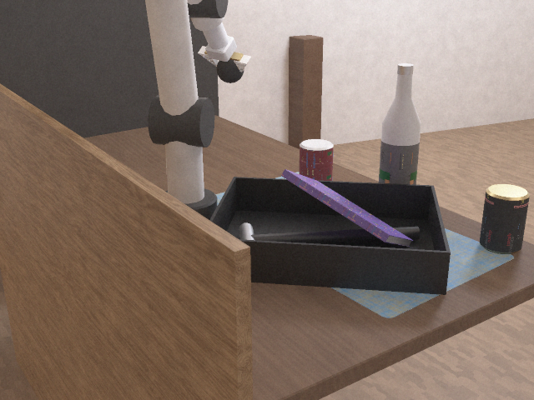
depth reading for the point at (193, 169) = 132.0 centimetres
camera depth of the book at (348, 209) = 112.3 centimetres
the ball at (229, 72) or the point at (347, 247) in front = The point at (347, 247)
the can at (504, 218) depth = 117.2 centimetres
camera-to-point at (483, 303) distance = 104.3 centimetres
